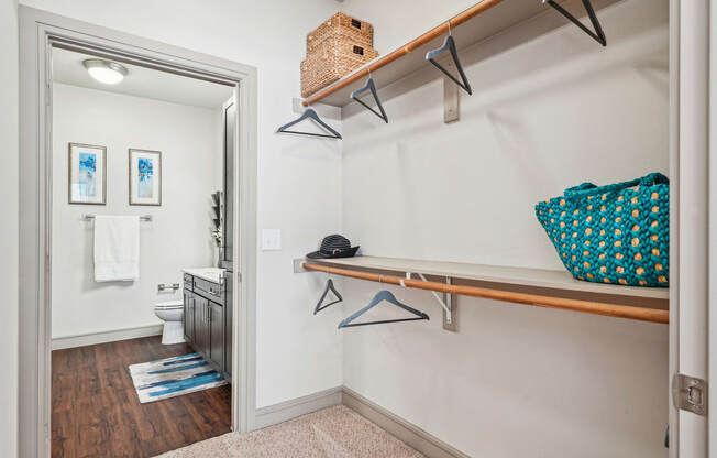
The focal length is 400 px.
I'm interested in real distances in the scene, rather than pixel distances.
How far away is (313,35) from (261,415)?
223cm

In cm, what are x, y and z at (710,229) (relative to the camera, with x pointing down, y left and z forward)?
(0, -58, 66)

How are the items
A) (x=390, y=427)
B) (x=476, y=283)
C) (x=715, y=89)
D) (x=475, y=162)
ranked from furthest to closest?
(x=390, y=427) > (x=475, y=162) > (x=476, y=283) > (x=715, y=89)

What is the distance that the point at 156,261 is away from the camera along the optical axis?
443 cm

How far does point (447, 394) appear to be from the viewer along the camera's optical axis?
1887mm

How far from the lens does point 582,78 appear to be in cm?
137

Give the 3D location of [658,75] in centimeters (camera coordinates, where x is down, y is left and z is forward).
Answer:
(-46, -89, 119)

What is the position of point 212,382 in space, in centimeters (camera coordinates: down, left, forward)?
(117, 112, 304)

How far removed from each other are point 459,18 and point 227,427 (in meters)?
2.42

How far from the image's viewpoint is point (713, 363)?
2.15 ft

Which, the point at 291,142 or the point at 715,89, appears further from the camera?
the point at 291,142

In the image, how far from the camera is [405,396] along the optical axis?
2.12 meters

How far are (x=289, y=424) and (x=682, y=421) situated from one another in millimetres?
2047

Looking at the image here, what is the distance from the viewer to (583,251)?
1.10 m

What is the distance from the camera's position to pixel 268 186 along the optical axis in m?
2.32

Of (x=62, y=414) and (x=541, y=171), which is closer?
(x=541, y=171)

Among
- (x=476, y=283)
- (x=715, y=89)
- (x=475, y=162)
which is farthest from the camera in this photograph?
(x=475, y=162)

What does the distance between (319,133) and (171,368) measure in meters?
2.37

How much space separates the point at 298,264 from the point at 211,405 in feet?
3.83

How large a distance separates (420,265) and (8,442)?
5.45 ft

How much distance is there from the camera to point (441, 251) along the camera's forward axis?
1.90m

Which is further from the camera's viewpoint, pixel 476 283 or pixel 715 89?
pixel 476 283

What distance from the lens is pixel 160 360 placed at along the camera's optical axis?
140 inches
